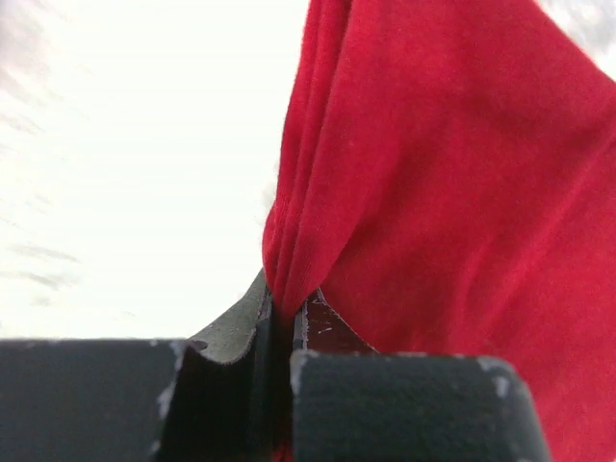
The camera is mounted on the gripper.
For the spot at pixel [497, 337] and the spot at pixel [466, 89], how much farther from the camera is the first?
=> 3.8 cm
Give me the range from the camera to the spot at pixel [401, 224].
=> 17.4 cm
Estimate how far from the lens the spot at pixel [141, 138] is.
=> 17.7 cm
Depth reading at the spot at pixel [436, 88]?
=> 15.7 cm
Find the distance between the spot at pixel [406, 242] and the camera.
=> 17.7 cm
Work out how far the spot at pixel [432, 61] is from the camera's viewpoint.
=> 15.4 cm
